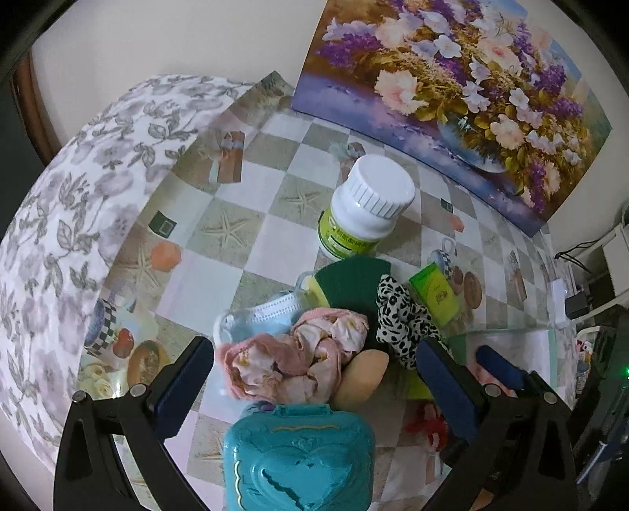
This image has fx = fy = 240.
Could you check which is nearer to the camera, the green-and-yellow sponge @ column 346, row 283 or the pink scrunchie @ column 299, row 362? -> pink scrunchie
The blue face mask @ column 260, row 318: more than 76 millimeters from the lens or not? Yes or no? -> yes
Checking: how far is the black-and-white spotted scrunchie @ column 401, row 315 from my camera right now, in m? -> 0.158
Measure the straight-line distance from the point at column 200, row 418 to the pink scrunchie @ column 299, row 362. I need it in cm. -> 10.2
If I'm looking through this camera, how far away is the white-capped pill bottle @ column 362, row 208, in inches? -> 6.5
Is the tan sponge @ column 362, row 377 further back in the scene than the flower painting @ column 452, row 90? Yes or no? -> no
